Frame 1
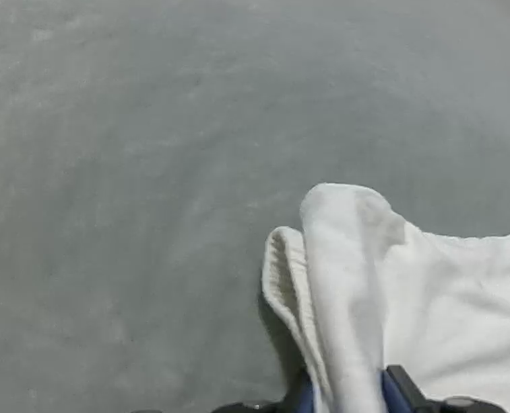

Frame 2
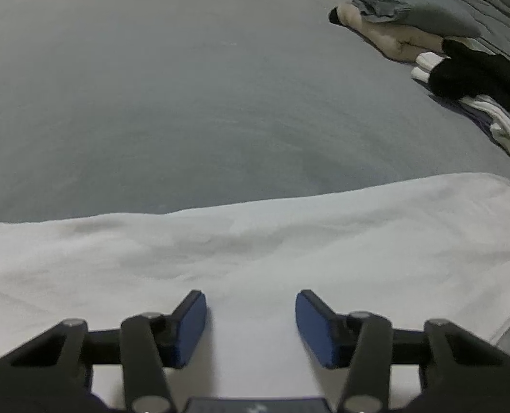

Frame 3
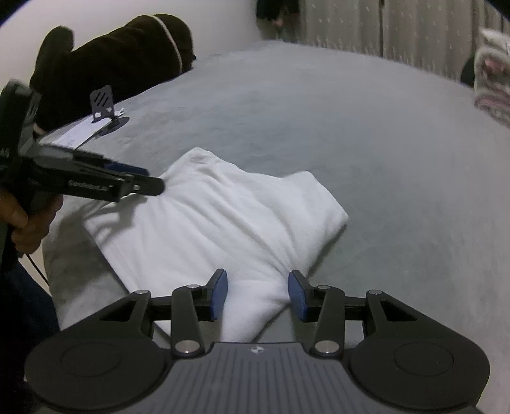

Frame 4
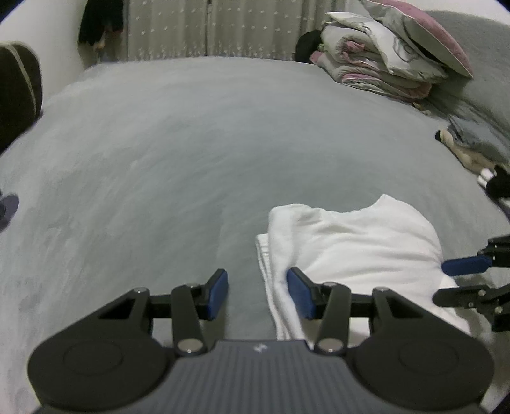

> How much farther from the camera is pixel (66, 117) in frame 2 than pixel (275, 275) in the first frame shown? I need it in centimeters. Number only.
9.0
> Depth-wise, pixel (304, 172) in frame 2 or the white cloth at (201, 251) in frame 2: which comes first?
white cloth at (201, 251) in frame 2
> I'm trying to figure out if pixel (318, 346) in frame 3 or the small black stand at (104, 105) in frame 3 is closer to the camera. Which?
pixel (318, 346) in frame 3
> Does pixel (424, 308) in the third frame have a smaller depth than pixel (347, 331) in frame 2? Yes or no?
No.
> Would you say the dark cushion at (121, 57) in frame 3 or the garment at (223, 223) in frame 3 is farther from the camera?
dark cushion
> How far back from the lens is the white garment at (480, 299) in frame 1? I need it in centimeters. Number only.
17.6
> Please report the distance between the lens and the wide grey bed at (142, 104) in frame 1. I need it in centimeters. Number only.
23.9
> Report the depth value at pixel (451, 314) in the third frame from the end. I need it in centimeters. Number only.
17.4
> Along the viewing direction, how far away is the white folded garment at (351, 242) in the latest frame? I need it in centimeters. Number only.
17.4
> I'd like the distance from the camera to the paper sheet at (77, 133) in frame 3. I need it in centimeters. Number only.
47.9
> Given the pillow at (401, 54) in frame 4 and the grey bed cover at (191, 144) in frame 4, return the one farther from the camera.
pillow
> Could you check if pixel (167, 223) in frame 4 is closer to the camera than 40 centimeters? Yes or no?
Yes.
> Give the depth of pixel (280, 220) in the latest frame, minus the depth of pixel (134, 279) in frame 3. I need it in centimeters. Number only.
2.8
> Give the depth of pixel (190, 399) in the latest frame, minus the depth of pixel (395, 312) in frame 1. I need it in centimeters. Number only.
-12.6
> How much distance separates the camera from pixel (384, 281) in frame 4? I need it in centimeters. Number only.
15.3
